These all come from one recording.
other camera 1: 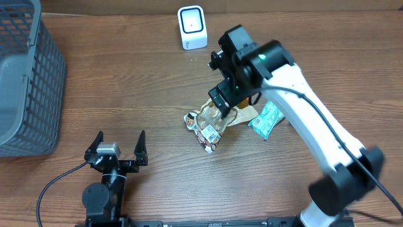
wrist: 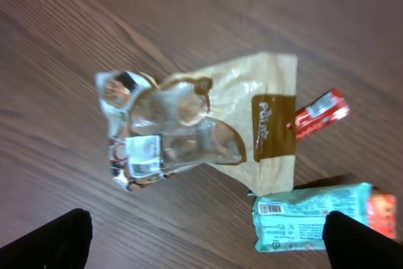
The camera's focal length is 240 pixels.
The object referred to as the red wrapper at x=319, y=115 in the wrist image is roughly 0.063 metres long.
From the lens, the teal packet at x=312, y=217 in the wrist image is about 0.270 metres away.
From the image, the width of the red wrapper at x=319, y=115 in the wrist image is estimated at 0.031 metres.
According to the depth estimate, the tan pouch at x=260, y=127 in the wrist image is 0.251 metres from the camera.
